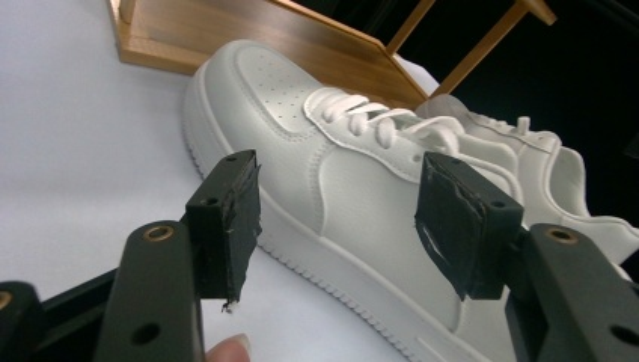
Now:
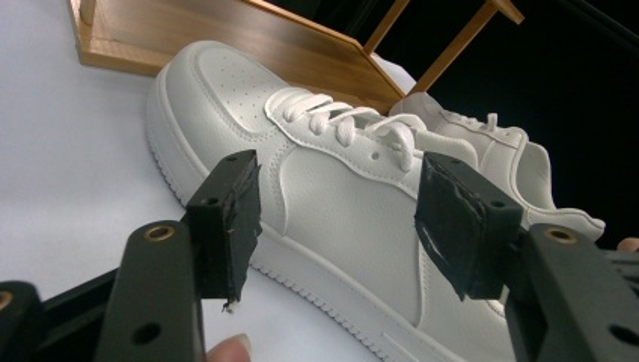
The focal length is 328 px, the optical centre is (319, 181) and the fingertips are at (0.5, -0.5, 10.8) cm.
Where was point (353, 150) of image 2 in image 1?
[393, 151]
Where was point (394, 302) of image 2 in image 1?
[430, 306]
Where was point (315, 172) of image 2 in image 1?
[354, 173]
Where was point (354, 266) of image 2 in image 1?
[391, 268]
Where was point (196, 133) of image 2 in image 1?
[235, 131]
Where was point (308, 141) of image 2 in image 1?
[348, 142]
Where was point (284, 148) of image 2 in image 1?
[323, 148]
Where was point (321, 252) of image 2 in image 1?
[358, 254]
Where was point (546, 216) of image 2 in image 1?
[583, 223]
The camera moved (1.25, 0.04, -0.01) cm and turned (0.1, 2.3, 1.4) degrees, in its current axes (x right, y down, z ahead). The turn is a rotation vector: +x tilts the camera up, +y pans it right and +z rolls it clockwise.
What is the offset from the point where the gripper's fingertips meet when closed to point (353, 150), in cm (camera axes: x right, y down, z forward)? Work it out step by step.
Same point in image 1: (393, 151)
Lens distortion: small
With the camera's turn undone = (393, 151) rotated by (-0.1, -2.3, -1.4) degrees = (379, 150)
Shift in x = 379 - 353 = 26 px
Pixels from centre = 379 - 319 = 60 px
Depth = (focal length * move right - pixels from centre * move ahead) / shift = (328 * 1.25 - 60 * (-0.01)) / 26 = (410 - (-0.6)) / 26 = 410.6 / 26 = 15.8 cm
Right of the camera = (x - centre x) * depth / focal length = (353 - 319) * 15.8 / 328 = 1.6 cm
Down from the camera = (y - centre y) * depth / focal length = (150 - 181) * 15.8 / 328 = -1.5 cm
From the fingertips = (right, down, depth) - fingertips = (1.6, -1.5, 15.8) - (0.5, -0.5, 10.8) = (1.1, -1.0, 5.0) cm
Would closing now pinch that exact spot? no
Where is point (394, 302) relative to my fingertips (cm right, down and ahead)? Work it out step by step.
Same point in image 1: (430, 306)
Lens distortion: small
With the camera's turn undone = (430, 306) rotated by (-0.1, -2.3, -1.4) degrees = (419, 302)
Shift in x = 419 - 394 = 25 px
Pixels from centre = 419 - 319 = 100 px
Depth = (focal length * move right - pixels from centre * move ahead) / shift = (328 * 1.25 - 100 * (-0.01)) / 25 = (410 - (-1)) / 25 = 411 / 25 = 16.4 cm
Right of the camera = (x - centre x) * depth / focal length = (394 - 319) * 16.4 / 328 = 3.8 cm
Down from the camera = (y - centre y) * depth / focal length = (302 - 181) * 16.4 / 328 = 6.0 cm
From the fingertips = (right, down, depth) - fingertips = (3.8, 6.0, 16.4) - (0.5, -0.5, 10.8) = (3.3, 6.5, 5.6) cm
Would closing now pinch that exact spot? no
